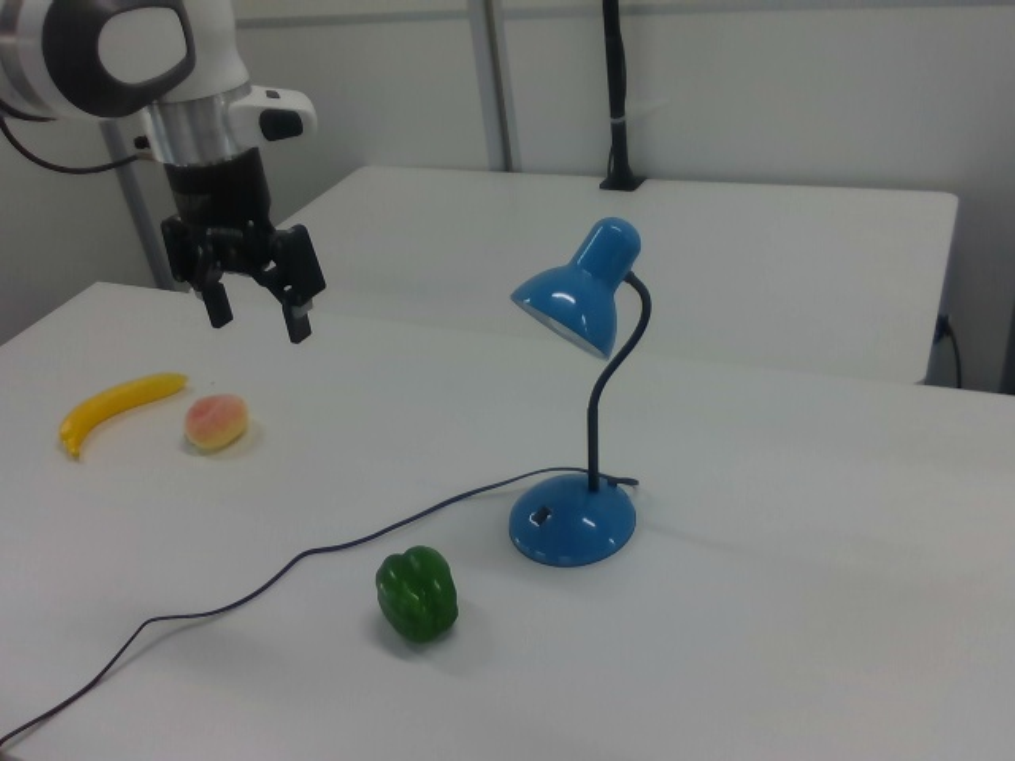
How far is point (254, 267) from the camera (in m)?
0.797
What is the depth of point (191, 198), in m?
0.761
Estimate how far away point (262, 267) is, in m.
0.810
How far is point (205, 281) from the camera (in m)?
0.844
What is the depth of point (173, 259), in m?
0.849
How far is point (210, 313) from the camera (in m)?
0.866
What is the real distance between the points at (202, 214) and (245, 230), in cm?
3.7
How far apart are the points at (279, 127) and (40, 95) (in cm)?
17.5
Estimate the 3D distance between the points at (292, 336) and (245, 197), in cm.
12.7
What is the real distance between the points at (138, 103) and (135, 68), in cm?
2.8
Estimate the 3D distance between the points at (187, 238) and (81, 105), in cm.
21.2
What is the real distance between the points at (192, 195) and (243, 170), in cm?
4.4
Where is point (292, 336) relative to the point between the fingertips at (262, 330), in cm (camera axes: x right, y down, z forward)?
3.4, 0.7, -3.3
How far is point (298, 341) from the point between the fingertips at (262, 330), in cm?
5.0
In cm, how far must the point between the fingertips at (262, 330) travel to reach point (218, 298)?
5.1
